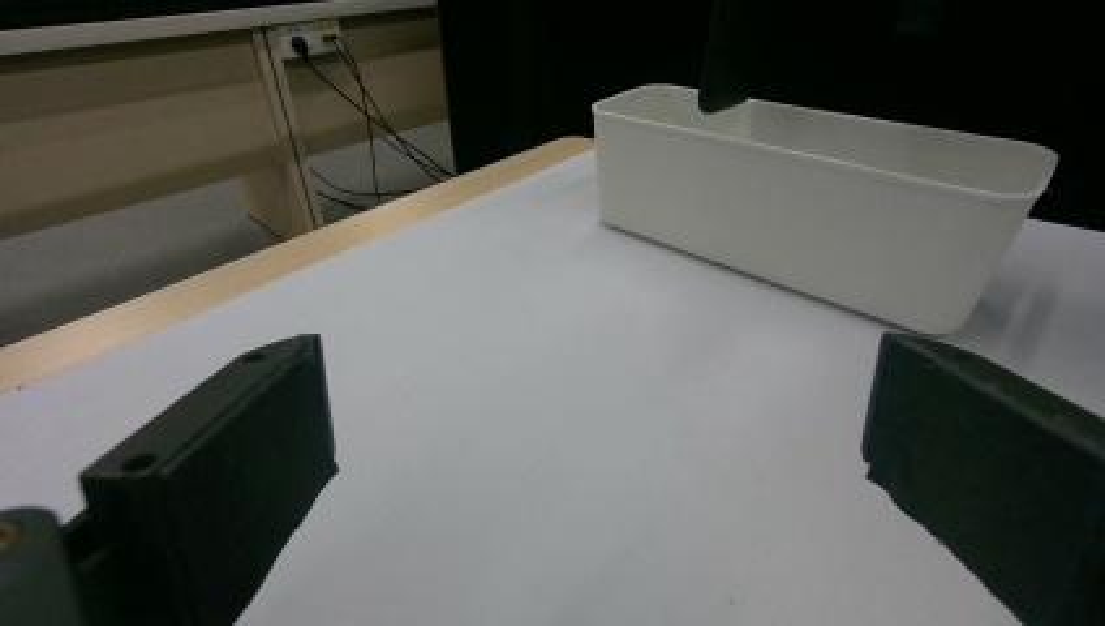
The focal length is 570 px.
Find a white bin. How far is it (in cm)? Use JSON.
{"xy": [863, 209], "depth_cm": 32.0}
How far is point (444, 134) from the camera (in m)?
1.95
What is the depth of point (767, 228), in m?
0.36
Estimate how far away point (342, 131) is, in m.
1.67
